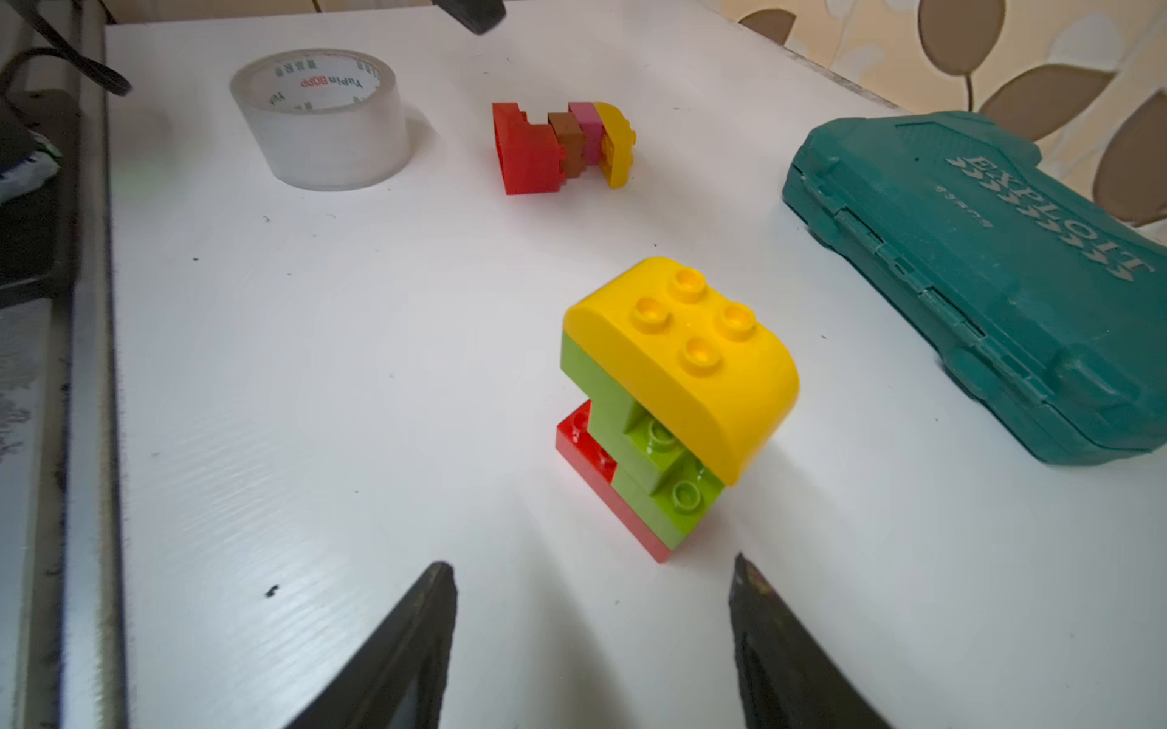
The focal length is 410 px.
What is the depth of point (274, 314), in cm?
20.9
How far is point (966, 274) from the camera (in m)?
0.220
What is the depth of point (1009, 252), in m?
0.227
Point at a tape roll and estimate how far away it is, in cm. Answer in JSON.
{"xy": [320, 119], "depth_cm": 25.4}
